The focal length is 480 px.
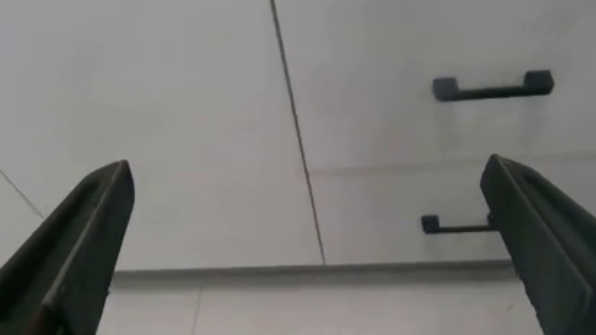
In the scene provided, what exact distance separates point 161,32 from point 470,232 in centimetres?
43.6

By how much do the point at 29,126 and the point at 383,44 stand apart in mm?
377

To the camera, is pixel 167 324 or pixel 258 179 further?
pixel 167 324

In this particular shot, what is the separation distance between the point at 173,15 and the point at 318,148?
0.675 feet

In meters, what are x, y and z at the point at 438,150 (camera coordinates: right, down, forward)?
(0.150, -0.018, 0.515)

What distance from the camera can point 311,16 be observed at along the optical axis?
39.0cm

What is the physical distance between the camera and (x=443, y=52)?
0.420 meters

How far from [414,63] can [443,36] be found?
0.033 metres

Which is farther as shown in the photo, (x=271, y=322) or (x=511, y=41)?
(x=271, y=322)

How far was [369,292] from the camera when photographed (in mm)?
793

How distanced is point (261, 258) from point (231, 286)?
7.00 inches

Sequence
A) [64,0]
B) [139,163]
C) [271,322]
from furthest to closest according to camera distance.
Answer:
1. [271,322]
2. [139,163]
3. [64,0]

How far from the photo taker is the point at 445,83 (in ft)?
1.452

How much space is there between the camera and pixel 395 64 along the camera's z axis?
1.413ft

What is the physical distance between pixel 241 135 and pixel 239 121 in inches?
0.85

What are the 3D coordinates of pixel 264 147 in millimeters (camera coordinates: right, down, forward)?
(-38, -21, 514)

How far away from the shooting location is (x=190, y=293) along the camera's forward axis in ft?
2.730

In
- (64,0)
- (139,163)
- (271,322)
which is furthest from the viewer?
(271,322)

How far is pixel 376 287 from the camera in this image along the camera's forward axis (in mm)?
796

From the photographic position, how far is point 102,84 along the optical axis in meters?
0.449

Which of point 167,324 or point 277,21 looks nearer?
point 277,21

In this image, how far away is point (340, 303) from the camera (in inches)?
30.94

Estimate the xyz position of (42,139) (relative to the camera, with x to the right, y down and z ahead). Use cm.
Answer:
(-28.5, -3.1, 50.9)
